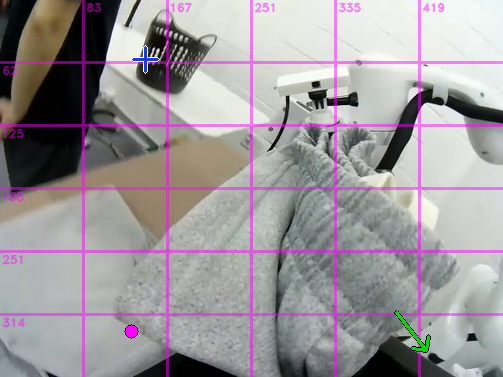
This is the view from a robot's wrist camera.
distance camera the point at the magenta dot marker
approx. 291 mm

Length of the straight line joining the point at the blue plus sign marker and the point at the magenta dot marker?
approx. 840 mm

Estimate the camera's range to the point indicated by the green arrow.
approx. 544 mm

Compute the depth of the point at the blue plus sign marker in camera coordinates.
approx. 850 mm

